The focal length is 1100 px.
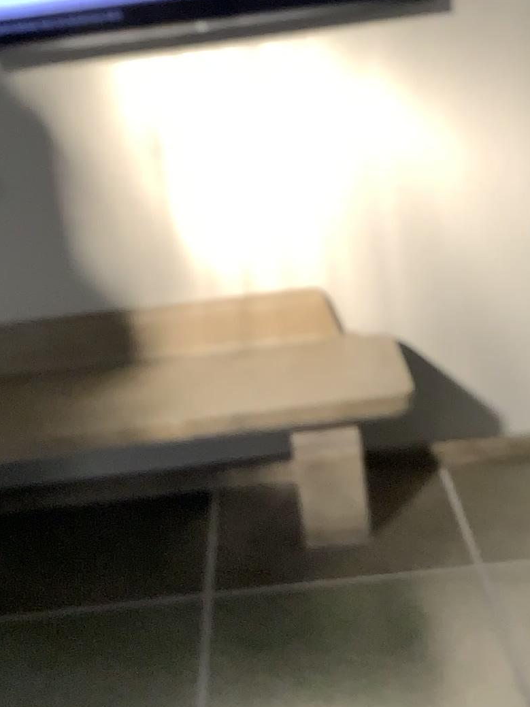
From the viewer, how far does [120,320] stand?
10.8ft

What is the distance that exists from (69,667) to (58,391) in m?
0.81

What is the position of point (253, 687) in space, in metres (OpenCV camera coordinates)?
(-0.03, 0.73, 2.49)

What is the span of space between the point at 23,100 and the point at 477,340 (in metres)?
1.52

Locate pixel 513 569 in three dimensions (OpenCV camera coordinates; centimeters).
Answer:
(62, 54, 281)

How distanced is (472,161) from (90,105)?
1.11 meters

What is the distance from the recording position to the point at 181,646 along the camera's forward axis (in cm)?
267

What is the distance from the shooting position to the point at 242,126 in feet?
10.2

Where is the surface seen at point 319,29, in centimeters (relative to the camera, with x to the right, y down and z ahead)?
(15, -90, 301)

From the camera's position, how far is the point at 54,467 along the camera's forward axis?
112 inches

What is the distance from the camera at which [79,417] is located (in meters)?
2.91

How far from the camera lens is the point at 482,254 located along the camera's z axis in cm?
326

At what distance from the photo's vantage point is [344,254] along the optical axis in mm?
3252

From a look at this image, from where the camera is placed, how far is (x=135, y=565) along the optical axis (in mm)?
3060

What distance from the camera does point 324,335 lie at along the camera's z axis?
3.27 meters
